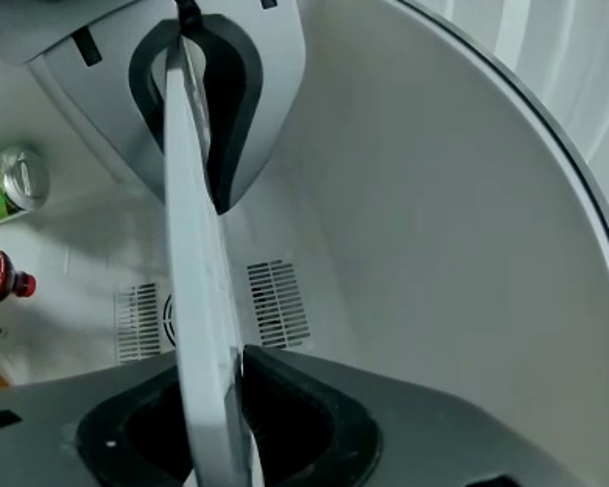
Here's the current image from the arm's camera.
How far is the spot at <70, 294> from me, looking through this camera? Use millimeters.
180 mm
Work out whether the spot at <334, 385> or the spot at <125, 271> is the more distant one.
the spot at <125, 271>
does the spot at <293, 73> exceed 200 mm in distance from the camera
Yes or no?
no
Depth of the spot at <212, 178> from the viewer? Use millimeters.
87 mm
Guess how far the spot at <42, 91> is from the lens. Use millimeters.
91 mm
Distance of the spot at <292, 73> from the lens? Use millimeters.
69 mm
